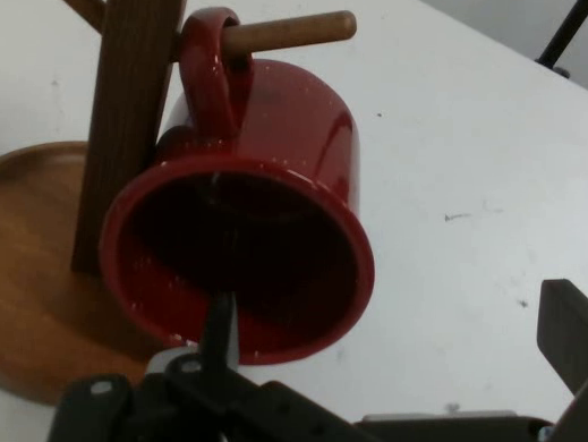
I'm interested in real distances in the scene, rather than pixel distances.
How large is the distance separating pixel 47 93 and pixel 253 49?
0.716ft

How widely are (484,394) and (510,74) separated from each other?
0.355 metres

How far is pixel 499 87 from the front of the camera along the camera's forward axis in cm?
59.4

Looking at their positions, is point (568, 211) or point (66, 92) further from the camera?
point (568, 211)

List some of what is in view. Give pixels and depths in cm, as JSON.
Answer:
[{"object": "red mug", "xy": [283, 183], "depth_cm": 22.2}]

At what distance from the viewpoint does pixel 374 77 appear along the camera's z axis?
54.1 cm

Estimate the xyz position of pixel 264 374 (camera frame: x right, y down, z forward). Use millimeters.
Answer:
(-14, 72, 321)

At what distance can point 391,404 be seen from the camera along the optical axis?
33.3cm

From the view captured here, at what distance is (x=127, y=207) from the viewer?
0.751 feet

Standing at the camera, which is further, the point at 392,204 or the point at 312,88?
the point at 392,204

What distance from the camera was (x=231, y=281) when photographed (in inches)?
11.65

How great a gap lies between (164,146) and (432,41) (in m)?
0.430

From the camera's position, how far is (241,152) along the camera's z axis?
22.1 cm

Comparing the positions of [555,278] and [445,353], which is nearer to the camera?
[445,353]

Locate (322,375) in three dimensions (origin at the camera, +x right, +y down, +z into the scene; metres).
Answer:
(0.014, 0.075, 0.330)

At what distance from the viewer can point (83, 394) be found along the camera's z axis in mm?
127

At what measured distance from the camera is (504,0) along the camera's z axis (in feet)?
3.205

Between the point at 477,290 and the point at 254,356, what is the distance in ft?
0.608
